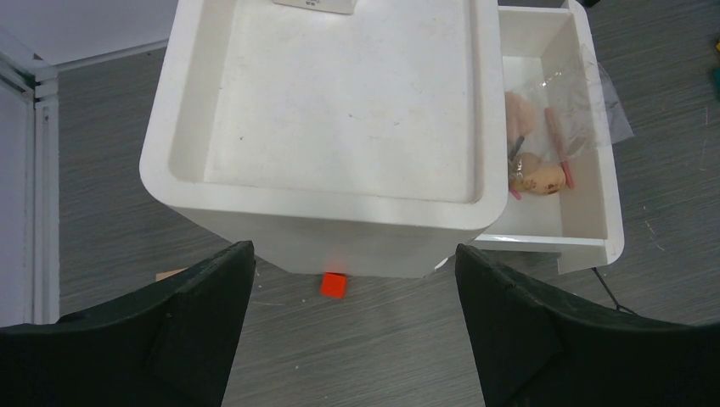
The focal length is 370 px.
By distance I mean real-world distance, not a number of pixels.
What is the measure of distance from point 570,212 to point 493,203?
214 millimetres

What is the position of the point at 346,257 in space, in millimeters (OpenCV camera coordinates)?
(-11, 43, 307)

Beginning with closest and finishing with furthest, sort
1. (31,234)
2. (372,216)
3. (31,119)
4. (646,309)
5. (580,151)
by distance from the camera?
(372,216)
(580,151)
(646,309)
(31,234)
(31,119)

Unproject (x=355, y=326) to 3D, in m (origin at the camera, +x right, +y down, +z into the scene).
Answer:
(-0.005, 0.139, 0.422)

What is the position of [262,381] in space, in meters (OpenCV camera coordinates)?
(-0.109, 0.197, 0.408)

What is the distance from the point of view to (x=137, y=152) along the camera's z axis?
495 millimetres

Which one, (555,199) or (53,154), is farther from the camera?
(53,154)

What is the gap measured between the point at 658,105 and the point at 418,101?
454 mm

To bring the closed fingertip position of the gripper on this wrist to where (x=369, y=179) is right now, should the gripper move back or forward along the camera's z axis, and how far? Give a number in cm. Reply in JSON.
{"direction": "forward", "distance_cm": 6.8}

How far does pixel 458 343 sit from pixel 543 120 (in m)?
0.266

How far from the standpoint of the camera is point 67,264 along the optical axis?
1.490 ft

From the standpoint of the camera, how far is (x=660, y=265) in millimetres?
429

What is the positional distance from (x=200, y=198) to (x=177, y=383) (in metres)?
0.116

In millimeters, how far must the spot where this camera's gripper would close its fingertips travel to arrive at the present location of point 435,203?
65

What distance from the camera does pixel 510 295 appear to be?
0.095 m

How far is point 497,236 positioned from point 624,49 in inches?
16.81

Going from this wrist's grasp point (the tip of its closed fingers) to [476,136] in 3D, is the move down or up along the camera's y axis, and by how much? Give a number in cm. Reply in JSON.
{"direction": "up", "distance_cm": 6.0}

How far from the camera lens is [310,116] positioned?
0.232 m

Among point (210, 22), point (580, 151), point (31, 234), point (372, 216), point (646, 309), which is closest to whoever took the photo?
point (372, 216)

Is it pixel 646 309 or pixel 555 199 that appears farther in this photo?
pixel 646 309

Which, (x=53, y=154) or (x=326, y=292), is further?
(x=53, y=154)

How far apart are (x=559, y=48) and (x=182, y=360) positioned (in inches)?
17.42

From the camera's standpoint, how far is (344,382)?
1.329 feet

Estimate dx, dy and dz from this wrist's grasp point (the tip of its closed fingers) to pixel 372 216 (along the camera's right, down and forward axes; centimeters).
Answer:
(0.9, -1.2, 4.1)

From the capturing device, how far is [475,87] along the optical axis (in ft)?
0.751

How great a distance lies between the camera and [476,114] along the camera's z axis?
22.3 centimetres

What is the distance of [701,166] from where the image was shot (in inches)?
18.21
